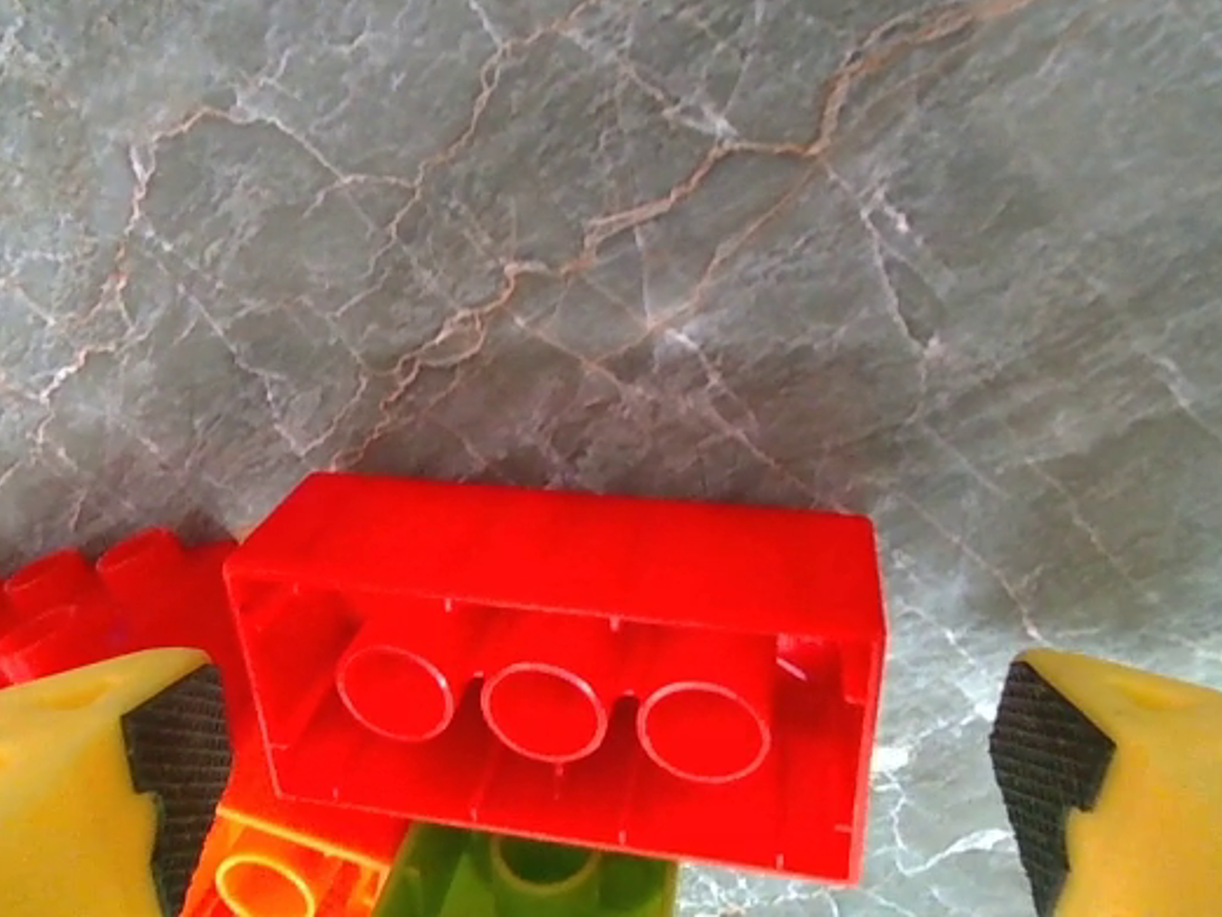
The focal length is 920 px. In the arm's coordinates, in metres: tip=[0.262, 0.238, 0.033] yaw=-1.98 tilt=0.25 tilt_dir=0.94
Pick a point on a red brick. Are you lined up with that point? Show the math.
Red brick: pixel (561, 671)
Going straight down, the gripper lands at: (609, 691)
Error right in the picture ~ -0.003 m
Error up in the picture ~ 0.005 m
Picture right, in the arm's axes = (cos(yaw), sin(yaw)) = (cos(-1.98), sin(-1.98)) = (-0.398, -0.917)
Picture up, in the arm's axes = (-sin(yaw), cos(yaw)) = (0.917, -0.398)
Move = error right * picture right + error up * picture up = -0.003 * (-0.398, -0.917) + 0.005 * (0.917, -0.398) = (0.006, 0.001) m
New position = tip + move = (0.262, 0.238) + (0.006, 0.001) = (0.268, 0.239) m
Length of the move = sqrt(0.006**2 + 0.001**2) = 0.006 m
Lined up (within 0.02 m)? 0.006 < 0.02, so yes
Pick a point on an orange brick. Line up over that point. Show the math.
Orange brick: pixel (280, 882)
Going straight down, the gripper lands at: (609, 691)
Error right in the picture ~ -0.041 m
Error up in the picture ~ -0.036 m
Picture right, in the arm's axes = (cos(yaw), sin(yaw)) = (cos(-1.98), sin(-1.98)) = (-0.398, -0.917)
Picture up, in the arm's axes = (-sin(yaw), cos(yaw)) = (0.917, -0.398)
Move = error right * picture right + error up * picture up = -0.041 * (-0.398, -0.917) + (-0.036) * (0.917, -0.398) = (-0.017, 0.052) m
New position = tip + move = (0.262, 0.238) + (-0.017, 0.052) = (0.245, 0.290) m
Length of the move = sqrt((-0.017)**2 + 0.052**2) = 0.055 m
Already lined up (within 0.02 m)? 0.055 >= 0.02, so no
